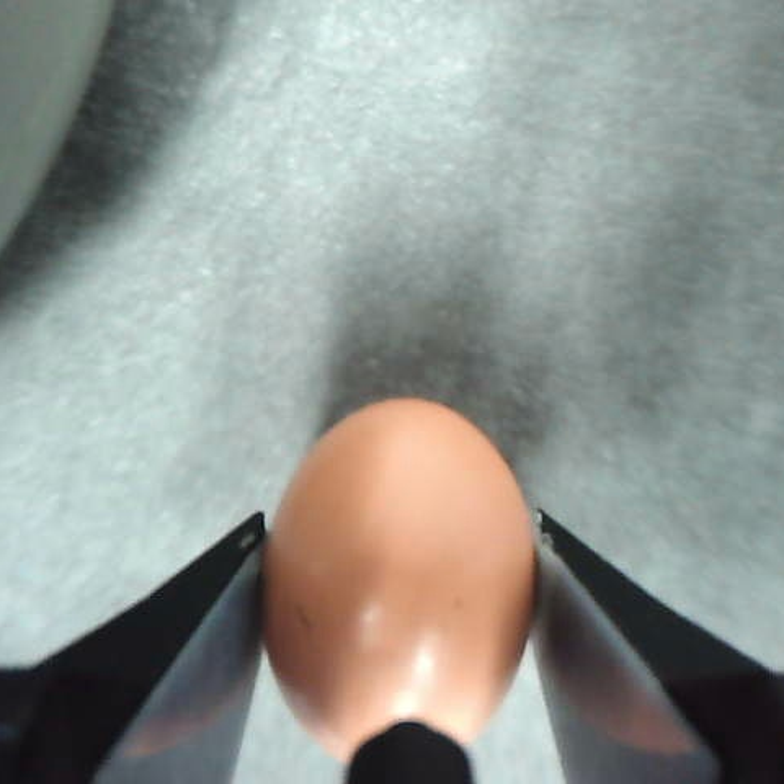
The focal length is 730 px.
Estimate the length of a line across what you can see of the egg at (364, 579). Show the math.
Real size ≈ 4.0 cm
Endpoints: (263, 579), (533, 579)
Size in the image = 533 − 263 = 270 px
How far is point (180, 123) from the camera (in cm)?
14.1
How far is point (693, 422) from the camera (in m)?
0.135
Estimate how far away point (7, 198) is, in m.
0.114
